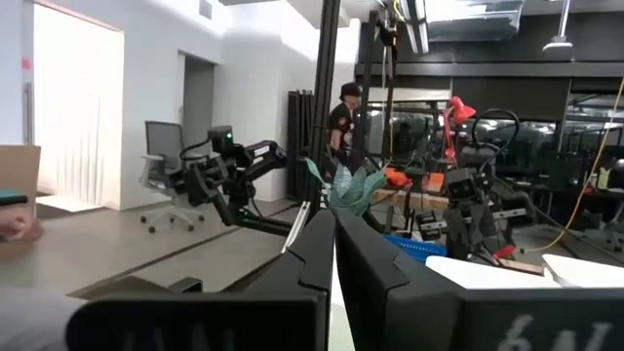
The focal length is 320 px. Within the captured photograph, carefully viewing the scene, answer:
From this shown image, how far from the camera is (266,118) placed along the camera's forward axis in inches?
156.28

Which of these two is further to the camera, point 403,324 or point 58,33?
point 58,33

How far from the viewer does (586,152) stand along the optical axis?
10.525 feet

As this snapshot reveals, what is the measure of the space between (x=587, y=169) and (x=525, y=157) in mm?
579

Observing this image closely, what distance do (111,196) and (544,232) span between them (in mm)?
4669

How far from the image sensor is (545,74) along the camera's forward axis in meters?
3.233

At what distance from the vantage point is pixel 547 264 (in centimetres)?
57.1

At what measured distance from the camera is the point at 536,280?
51.5 cm

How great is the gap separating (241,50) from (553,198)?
398.3 centimetres

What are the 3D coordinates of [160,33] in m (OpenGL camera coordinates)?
(-1.643, 1.570, -3.466)

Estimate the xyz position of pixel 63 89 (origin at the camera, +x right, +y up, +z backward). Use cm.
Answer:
(-229.5, 81.5, -293.4)

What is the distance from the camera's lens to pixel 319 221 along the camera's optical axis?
3.75 inches

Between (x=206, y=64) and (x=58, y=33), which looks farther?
(x=206, y=64)

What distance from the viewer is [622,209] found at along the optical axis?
320.3cm

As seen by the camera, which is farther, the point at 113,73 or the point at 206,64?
the point at 206,64

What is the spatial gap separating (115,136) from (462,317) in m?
3.846

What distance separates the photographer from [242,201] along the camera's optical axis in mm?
969

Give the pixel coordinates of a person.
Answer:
(343, 112)
